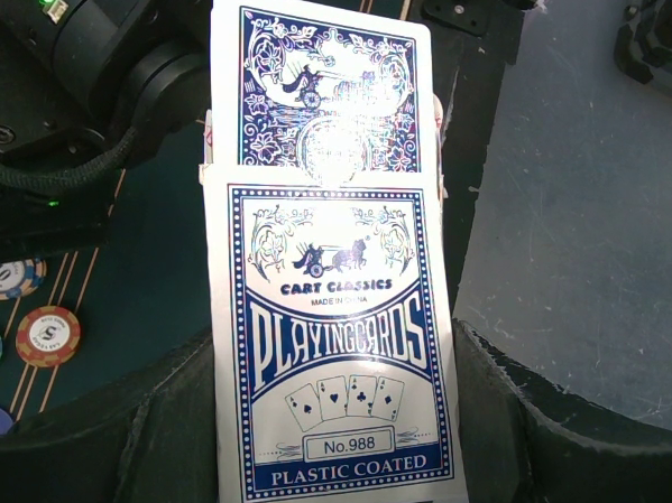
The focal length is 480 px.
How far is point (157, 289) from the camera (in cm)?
38.7
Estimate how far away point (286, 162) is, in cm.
12.3
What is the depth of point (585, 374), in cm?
49.1
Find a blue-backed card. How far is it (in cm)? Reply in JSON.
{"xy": [322, 70], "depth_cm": 13.1}
